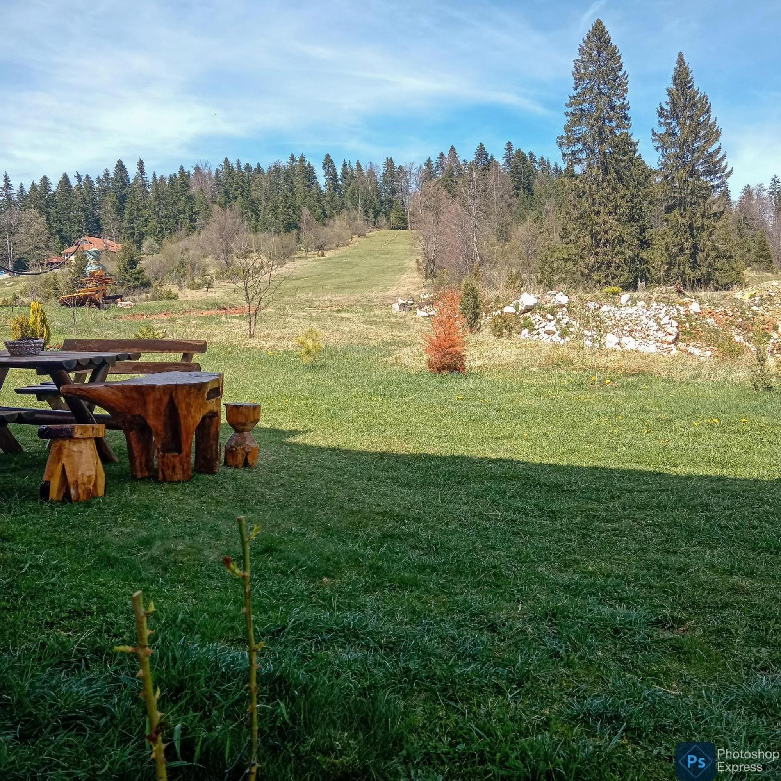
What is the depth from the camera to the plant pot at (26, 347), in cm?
442.6
